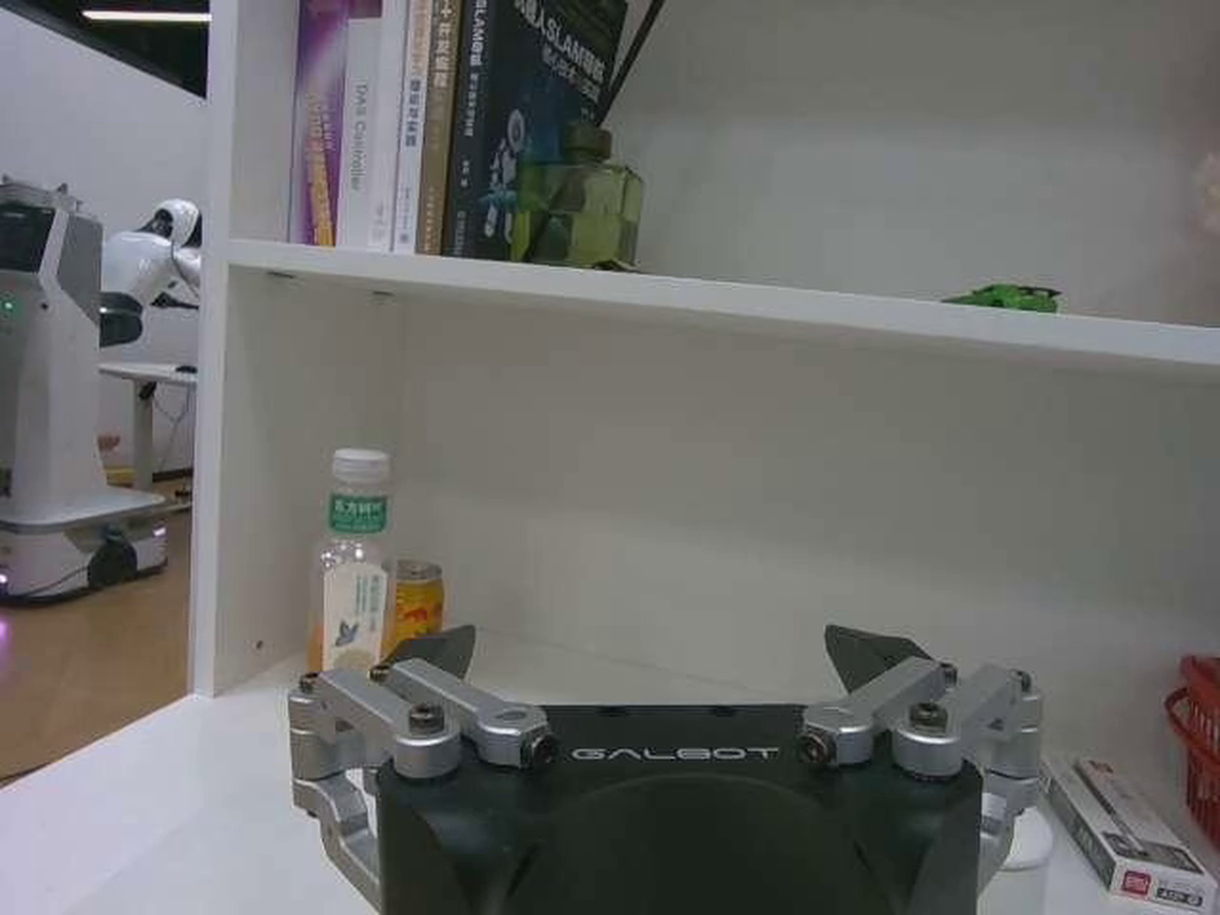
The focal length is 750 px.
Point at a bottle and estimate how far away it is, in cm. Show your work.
Location: (349, 589)
Edges: (314, 558), (389, 562)
Apparent size = √((389 - 314)² + (562 - 558)²) = 75 px
Real size ≈ 5.2 cm
Depth = focal length × real size / apparent size = 750 × 5.2 / 75 = 52.0 cm
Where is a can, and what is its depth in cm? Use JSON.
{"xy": [416, 582], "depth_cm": 63.0}
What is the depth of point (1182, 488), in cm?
59.3
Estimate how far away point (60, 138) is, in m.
3.522
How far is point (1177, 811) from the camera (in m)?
0.571
